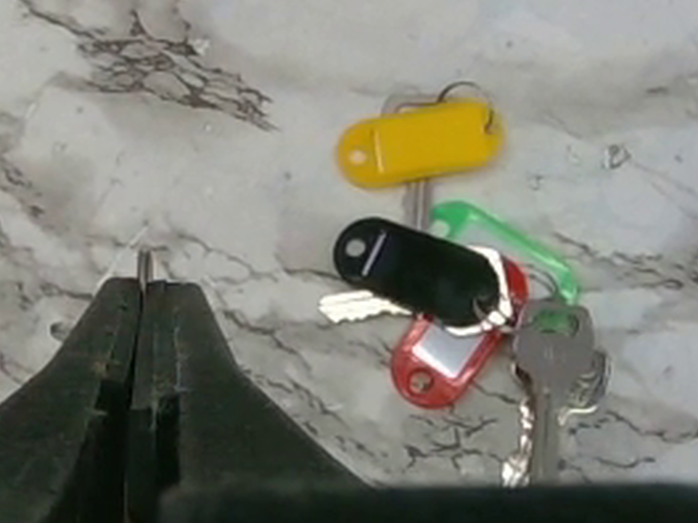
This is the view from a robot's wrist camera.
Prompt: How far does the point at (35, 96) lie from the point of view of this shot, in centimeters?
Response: The point at (35, 96) appears at a camera distance of 32.6 centimeters.

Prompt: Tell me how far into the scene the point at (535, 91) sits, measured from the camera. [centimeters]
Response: The camera is separated from the point at (535, 91) by 32.5 centimeters.

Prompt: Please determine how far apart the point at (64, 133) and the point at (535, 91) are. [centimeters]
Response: Between the point at (64, 133) and the point at (535, 91), the distance is 14.7 centimeters.

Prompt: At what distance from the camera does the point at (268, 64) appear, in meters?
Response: The camera is separated from the point at (268, 64) by 0.328 meters.

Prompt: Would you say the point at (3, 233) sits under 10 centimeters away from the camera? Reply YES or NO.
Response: NO

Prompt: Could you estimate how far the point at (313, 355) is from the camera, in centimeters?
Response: The distance between the lens and the point at (313, 355) is 30.4 centimeters.

